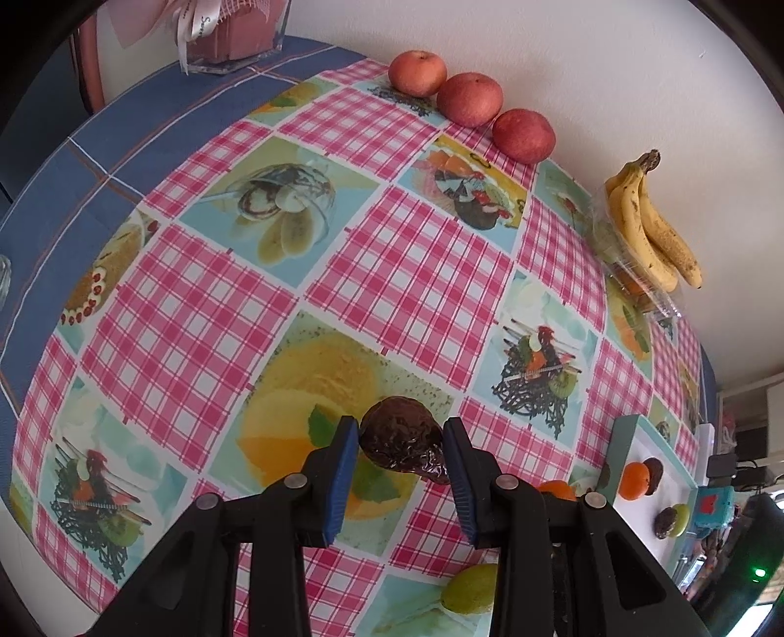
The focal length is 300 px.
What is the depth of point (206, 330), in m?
0.15
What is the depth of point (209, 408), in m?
0.14
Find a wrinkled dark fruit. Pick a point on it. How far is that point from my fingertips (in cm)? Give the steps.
Where the fingertips would meet: pixel (396, 423), depth ≈ 13.1 cm
Wrinkled dark fruit: pixel (399, 438), depth ≈ 11.2 cm
Ahead = object depth − fingertip depth = 11.2 − 13.1 = -1.9 cm
Right of the fingertips ≈ 0.1 cm
Down from the fingertips ≈ 0.1 cm
Straight-line distance = √(ahead² + right² + down²) = √((-1.9)² + 0.1² + 0.1²) = 1.9 cm
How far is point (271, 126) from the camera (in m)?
0.20
